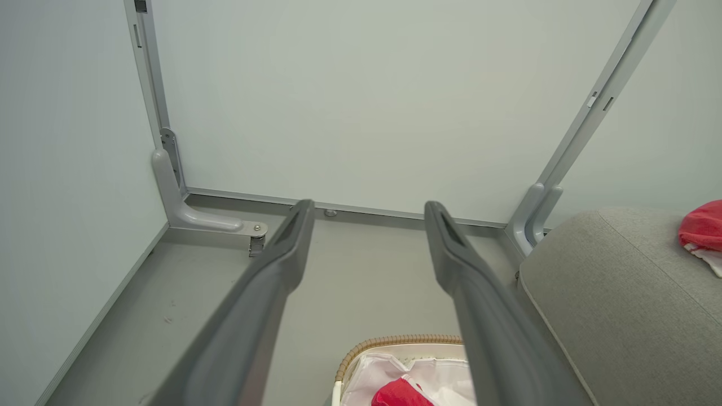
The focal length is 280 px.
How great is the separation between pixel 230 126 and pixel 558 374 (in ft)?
2.42

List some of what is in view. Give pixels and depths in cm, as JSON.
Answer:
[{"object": "basket", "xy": [395, 343], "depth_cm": 43.8}]

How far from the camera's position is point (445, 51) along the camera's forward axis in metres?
0.58

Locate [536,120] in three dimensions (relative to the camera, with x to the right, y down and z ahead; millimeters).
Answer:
(445, -241, 686)

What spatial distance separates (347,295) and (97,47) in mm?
636

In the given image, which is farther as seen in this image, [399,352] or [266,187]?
[266,187]

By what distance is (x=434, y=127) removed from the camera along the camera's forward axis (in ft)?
2.25

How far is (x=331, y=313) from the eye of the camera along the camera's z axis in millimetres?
623

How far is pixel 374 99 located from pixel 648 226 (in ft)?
1.94

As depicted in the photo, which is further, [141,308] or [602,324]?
[141,308]

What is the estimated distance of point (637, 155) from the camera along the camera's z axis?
2.477 feet

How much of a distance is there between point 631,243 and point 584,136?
400mm

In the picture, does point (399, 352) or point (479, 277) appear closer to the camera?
point (479, 277)

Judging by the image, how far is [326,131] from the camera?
26.54 inches

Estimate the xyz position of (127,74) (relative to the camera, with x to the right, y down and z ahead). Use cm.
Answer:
(-39.2, -23.4, 43.1)

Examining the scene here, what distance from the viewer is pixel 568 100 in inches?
25.90

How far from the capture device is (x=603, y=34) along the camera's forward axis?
1.871 ft

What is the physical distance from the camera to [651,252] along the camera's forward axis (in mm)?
423
